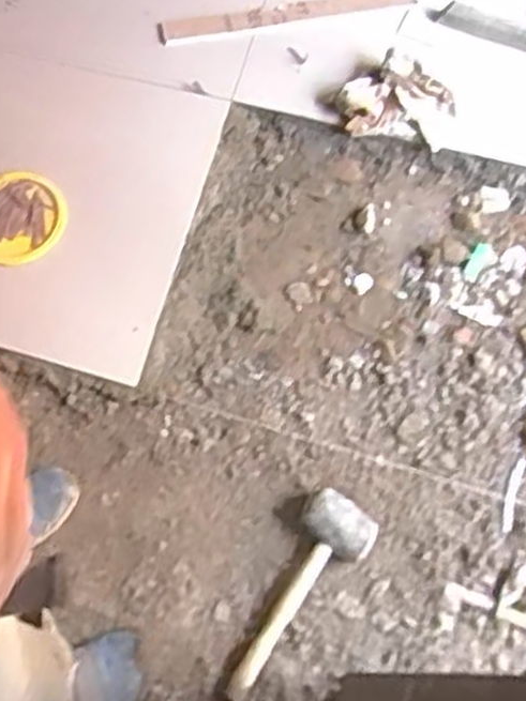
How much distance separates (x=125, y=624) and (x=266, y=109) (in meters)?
0.953

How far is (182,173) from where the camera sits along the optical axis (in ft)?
4.974

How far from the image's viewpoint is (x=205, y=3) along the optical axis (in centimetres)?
166.7

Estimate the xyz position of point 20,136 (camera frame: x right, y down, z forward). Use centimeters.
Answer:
(-48.9, -42.9, 154.7)

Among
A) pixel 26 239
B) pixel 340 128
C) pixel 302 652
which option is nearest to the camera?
pixel 302 652

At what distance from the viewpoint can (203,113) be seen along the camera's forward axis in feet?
5.113

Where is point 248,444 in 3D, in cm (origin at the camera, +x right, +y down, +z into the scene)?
(-2.8, 14.5, 136.5)

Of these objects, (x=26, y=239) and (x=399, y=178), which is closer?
(x=26, y=239)

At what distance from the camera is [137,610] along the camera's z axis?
4.116 ft

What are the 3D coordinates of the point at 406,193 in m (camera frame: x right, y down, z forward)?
(0.275, -0.307, 1.575)

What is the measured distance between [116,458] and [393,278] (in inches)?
23.23

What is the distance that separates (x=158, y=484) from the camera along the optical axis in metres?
1.324

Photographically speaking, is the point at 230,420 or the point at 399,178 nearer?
the point at 230,420

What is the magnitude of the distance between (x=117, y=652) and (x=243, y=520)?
0.263m

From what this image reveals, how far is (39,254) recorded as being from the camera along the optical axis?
56.07 inches

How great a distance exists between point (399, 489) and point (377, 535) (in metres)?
0.080

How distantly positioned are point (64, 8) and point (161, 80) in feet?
1.086

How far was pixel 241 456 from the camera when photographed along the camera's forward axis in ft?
4.454

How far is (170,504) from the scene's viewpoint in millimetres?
1312

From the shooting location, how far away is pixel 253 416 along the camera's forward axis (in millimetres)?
1379

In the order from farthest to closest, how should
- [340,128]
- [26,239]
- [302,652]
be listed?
[340,128] > [26,239] > [302,652]

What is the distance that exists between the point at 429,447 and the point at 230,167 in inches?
23.91

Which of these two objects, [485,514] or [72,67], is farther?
[72,67]
